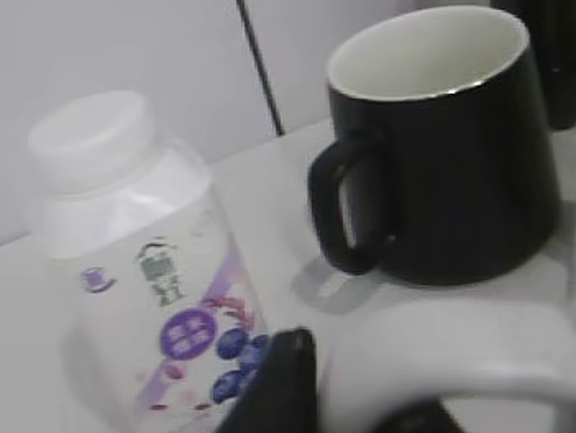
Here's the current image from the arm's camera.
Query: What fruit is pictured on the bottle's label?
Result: The label shows blueberries.
Query: Work out which of pixel <394, 87> and pixel <499, 92> is closer to the camera.
Result: pixel <499, 92>
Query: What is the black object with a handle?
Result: It is a black mug with a white inside.
Query: Judging by depth only, is pixel <181, 289> nearer to the viewer than pixel <317, 422>?
Result: no
Query: distance from camera to pixel <94, 278>?
Result: 24.6 cm
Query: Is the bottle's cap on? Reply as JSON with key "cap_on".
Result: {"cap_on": true}
Query: What is the distance between the camera and the small white drink bottle at pixel <146, 268>?
Result: 25.1 cm
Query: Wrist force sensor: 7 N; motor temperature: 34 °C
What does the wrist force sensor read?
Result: The wrist force sensor reads 7 N.
